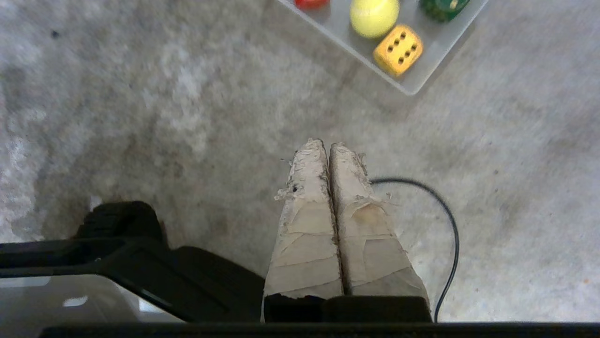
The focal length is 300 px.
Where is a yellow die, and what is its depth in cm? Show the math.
Position in the image: (399, 50)
Edges: (385, 37), (412, 64)
Apparent span = sqrt((412 - 385)^2 + (64 - 37)^2) = 38 px
Real span ≈ 5.0 cm
Distance = focal length * real span / apparent span = 300 * 5.0 / 38 = 39.5 cm
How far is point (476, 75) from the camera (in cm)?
44.1
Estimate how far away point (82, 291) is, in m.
0.28
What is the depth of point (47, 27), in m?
0.47
